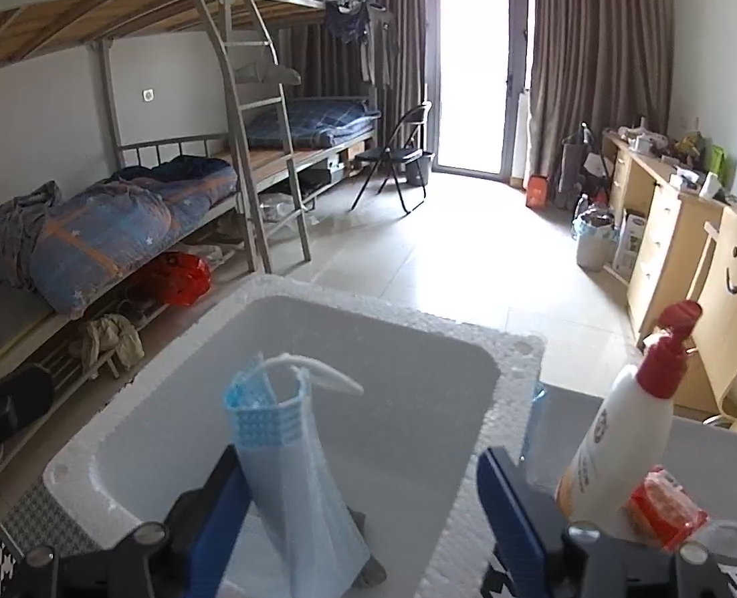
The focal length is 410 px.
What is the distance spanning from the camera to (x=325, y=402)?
9.92 inches

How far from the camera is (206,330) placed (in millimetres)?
205

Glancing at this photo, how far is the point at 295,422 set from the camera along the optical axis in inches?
3.90

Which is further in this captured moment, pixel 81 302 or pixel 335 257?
pixel 335 257

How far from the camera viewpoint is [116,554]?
0.057 metres

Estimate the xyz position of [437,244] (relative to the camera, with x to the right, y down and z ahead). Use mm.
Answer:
(407, -327, 2420)

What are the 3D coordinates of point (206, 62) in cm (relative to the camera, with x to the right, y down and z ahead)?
(-122.4, -187.5, 262.4)

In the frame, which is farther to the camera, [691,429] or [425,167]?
[425,167]

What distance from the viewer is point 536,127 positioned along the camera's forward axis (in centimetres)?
302.5

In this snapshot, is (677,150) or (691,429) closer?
(691,429)

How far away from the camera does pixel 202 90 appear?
105.38 inches

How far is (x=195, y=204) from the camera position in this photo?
1562mm

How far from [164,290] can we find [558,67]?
3.240m

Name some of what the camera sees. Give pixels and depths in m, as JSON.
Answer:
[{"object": "small red packet", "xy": [665, 510], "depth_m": 0.232}, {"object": "light blue face mask", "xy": [291, 480], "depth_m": 0.099}, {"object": "red pump", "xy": [625, 433], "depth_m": 0.191}]

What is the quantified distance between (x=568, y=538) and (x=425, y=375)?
0.149m

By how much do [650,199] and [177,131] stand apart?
3.110m

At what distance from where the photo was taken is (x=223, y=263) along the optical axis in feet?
7.277

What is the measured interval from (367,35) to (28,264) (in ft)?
9.201
